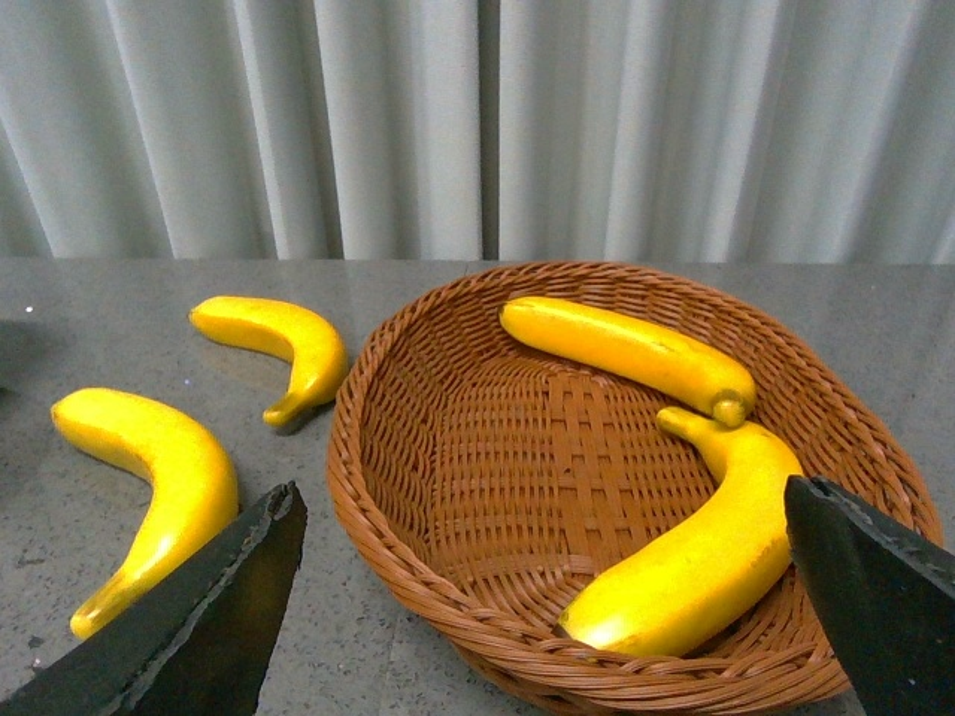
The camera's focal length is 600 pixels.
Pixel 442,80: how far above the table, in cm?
It's 18.3 cm up.
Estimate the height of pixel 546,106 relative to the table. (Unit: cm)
Its height is 15.8 cm.
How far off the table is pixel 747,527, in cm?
Its height is 5.2 cm.
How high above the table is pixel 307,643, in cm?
It's 0.0 cm up.
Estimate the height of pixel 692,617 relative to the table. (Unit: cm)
Its height is 4.5 cm.
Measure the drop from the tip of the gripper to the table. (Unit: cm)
The drop is 15.9 cm.
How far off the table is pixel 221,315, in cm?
Its height is 3.0 cm.
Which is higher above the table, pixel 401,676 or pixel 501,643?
It's pixel 501,643.
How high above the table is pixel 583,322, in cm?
Its height is 5.1 cm.
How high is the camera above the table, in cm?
The camera is at 22.9 cm.
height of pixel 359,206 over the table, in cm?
It's 5.8 cm up.
